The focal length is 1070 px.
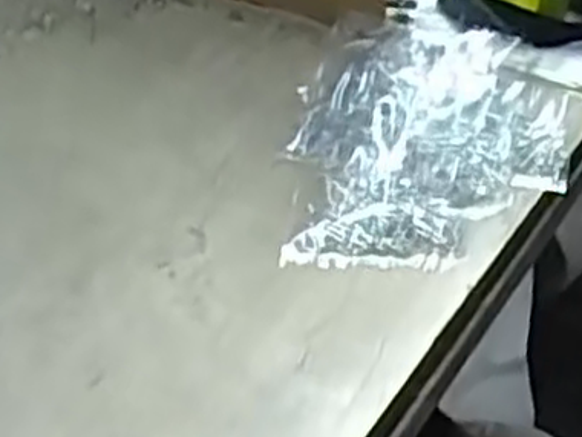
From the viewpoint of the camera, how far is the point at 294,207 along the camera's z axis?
58.8 cm

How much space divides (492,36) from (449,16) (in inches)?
1.73

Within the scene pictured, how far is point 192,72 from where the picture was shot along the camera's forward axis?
2.371 feet

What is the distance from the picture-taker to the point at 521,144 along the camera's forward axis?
0.62 metres

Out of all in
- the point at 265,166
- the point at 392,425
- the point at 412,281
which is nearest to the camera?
the point at 392,425

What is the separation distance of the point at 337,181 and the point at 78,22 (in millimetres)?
275

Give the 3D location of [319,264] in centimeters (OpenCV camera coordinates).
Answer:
(1.5, 2.4, 56.1)

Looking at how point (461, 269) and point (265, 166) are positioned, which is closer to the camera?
point (461, 269)

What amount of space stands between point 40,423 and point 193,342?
7.9cm

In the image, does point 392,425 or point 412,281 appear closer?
point 392,425

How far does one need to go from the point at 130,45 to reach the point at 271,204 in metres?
0.22

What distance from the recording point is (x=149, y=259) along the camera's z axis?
582mm

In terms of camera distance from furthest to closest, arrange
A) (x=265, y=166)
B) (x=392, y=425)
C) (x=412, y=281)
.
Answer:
(x=265, y=166), (x=412, y=281), (x=392, y=425)

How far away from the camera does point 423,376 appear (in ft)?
1.63

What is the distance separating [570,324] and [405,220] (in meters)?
0.41

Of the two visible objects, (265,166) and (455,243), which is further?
(265,166)

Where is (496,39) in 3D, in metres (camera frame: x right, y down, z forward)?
(0.134, -0.117, 0.687)

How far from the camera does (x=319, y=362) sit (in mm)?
510

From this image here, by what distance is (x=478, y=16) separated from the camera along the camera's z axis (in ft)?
2.31

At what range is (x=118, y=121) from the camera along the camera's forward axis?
0.69m

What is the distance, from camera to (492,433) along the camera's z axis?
0.63 meters

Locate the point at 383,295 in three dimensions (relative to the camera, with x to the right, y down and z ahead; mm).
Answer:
(48, 39, 544)

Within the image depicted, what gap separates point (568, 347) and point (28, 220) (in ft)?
1.66
